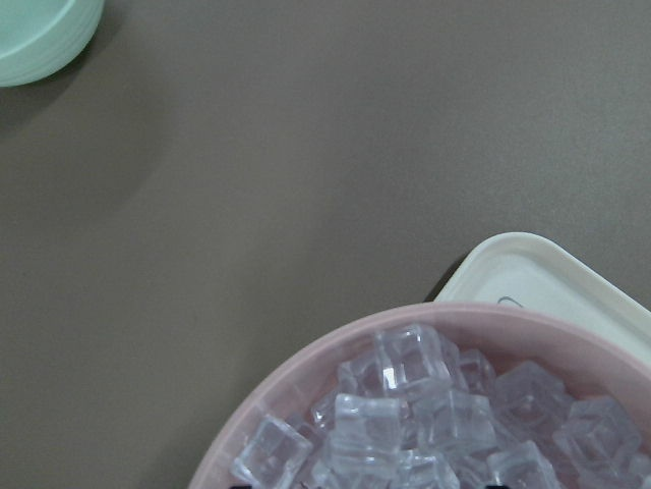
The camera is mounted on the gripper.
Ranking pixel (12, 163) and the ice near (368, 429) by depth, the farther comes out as pixel (12, 163).
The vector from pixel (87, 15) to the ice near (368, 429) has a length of 26.9cm.
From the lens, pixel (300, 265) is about 27.3cm away.
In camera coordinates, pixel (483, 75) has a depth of 29.9cm.
